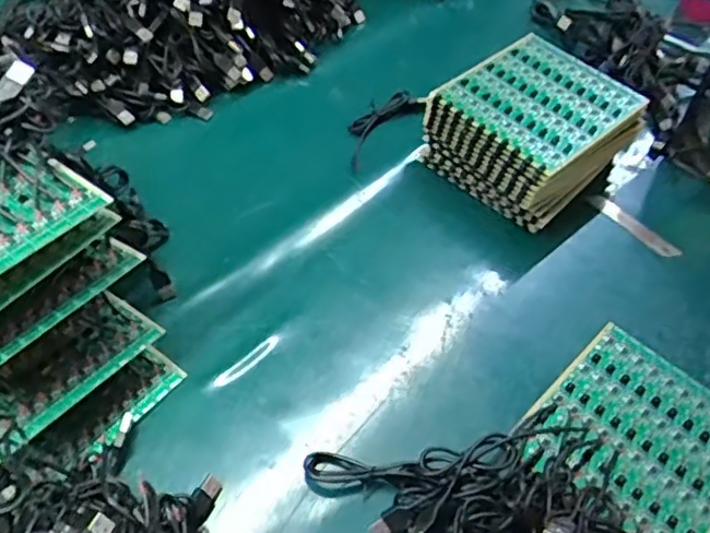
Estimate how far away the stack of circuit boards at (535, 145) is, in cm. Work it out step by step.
Edge pixels: (450, 79), (600, 173)
Real span ≈ 17.5 cm
Apparent span = sqrt((600 - 450)^2 + (173 - 79)^2) = 177 px
Focal length ≈ 660 px
Depth = focal length * real span / apparent span = 660 * 17.5 / 177 = 65.3 cm
